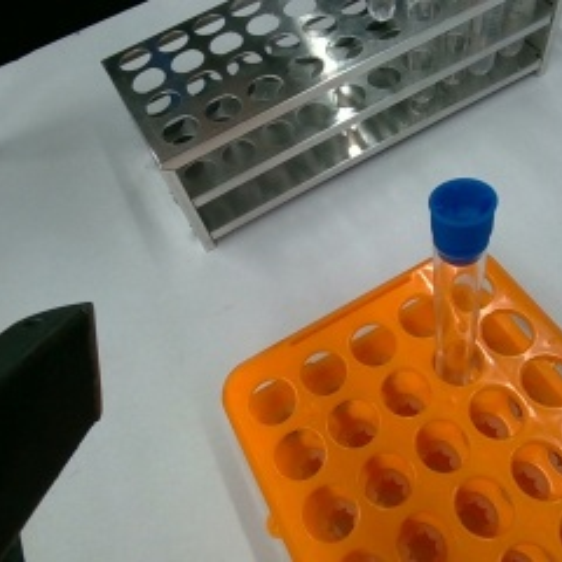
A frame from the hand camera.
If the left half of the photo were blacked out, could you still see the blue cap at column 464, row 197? yes
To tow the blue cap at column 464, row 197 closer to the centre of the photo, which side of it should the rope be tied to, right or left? left
